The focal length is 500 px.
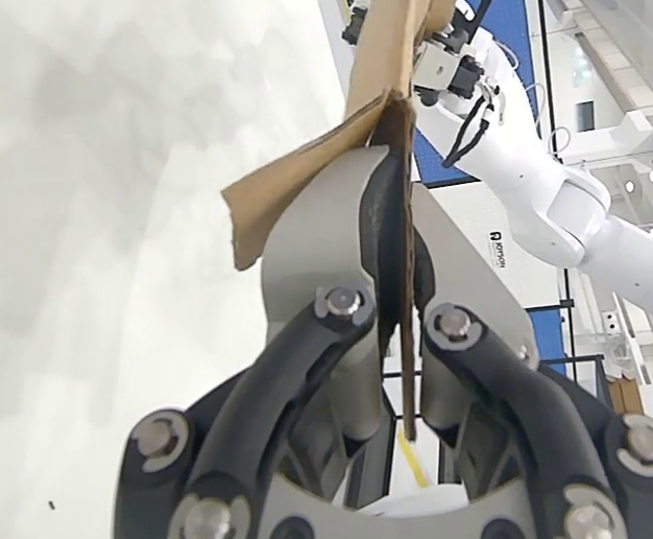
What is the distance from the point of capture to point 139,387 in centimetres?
30.2

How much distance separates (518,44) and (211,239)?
9.632 feet

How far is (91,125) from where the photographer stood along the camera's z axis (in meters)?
0.275

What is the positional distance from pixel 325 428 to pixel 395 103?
0.245ft

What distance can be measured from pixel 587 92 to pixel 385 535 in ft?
21.146

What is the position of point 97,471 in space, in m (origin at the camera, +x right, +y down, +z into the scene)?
(-0.109, 0.096, 0.270)

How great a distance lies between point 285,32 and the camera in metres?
0.528

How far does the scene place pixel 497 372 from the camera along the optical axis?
81mm

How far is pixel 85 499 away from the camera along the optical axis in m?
0.262

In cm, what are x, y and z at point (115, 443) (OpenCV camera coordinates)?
(-10.6, 8.7, 28.2)

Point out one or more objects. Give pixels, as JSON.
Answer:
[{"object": "carton", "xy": [401, 16]}]

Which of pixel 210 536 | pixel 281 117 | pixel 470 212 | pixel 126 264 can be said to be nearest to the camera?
pixel 210 536

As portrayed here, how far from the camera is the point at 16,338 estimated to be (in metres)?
0.232

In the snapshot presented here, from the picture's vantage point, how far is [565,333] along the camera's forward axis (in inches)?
148.48

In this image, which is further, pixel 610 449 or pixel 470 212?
pixel 470 212

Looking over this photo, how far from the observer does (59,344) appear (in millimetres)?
252

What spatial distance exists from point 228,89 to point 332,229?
34.9 centimetres

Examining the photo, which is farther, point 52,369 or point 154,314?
point 154,314
